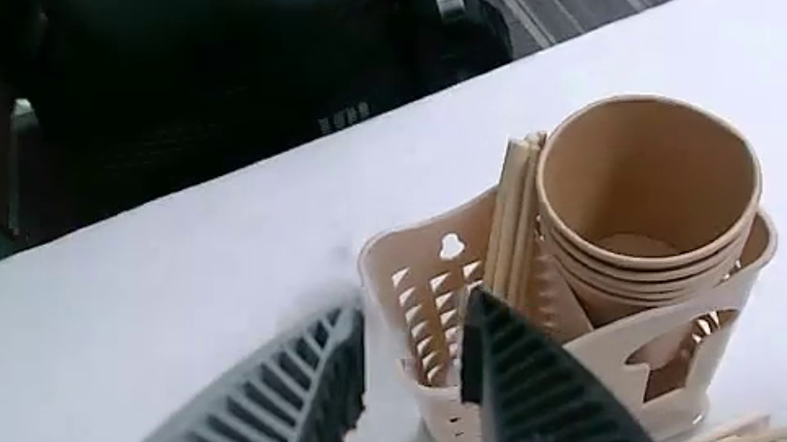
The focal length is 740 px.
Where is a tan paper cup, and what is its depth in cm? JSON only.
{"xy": [645, 168], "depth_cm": 29.8}
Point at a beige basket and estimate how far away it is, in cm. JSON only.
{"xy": [417, 266], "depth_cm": 31.7}
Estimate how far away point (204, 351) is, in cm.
46.2
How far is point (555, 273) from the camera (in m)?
0.28
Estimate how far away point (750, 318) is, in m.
0.41
